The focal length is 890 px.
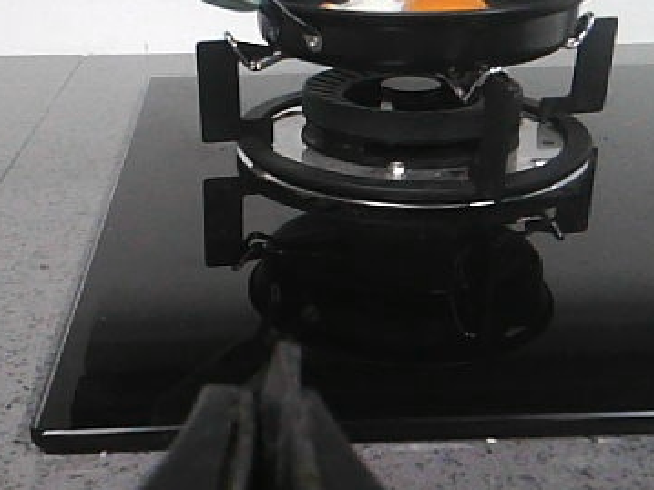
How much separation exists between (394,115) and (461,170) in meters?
0.04

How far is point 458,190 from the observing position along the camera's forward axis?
0.39m

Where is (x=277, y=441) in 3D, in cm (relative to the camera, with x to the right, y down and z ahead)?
(-0.6, 2.3, 10.5)

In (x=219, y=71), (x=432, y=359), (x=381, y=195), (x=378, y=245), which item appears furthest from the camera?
(x=219, y=71)

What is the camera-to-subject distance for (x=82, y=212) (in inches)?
15.93

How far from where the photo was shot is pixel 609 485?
0.778 ft

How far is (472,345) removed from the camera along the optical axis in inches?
11.45

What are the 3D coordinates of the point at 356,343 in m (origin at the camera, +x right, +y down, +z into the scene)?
(0.009, 0.032, 0.291)

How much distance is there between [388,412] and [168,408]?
6.3 centimetres

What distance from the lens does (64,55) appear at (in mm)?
702

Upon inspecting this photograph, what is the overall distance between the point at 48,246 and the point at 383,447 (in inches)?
7.33

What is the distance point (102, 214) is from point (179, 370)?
0.491ft

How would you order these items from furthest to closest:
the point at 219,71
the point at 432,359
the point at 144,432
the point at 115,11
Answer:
1. the point at 115,11
2. the point at 219,71
3. the point at 432,359
4. the point at 144,432

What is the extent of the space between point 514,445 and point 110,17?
1.795ft

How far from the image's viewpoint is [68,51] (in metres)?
0.70

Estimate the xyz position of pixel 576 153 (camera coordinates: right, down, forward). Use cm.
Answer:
(12.0, -4.4, 44.2)

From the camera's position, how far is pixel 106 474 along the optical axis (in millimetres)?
235

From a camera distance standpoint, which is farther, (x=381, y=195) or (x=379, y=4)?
(x=379, y=4)

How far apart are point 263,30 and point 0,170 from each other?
0.523ft

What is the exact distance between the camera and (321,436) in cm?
10.2

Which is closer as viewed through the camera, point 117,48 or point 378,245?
point 378,245

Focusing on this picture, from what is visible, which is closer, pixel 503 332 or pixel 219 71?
pixel 503 332

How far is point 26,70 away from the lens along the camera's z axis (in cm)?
65.6
